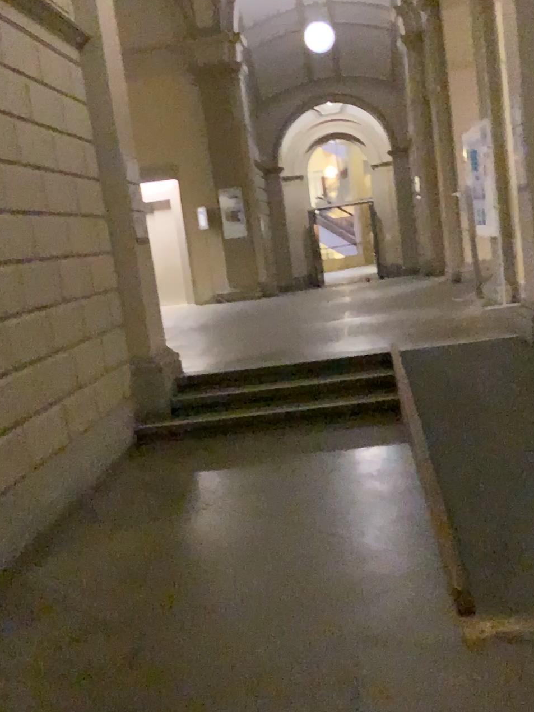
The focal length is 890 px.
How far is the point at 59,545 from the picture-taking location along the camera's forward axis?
178 inches

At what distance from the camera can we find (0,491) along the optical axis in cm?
431

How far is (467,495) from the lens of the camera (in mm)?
4082

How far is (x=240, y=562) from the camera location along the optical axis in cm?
394

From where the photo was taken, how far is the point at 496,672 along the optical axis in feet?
8.94

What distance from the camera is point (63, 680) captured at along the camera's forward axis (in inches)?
120

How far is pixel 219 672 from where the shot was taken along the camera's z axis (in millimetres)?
2961

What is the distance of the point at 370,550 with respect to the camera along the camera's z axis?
3.88 m

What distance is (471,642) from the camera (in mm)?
2928
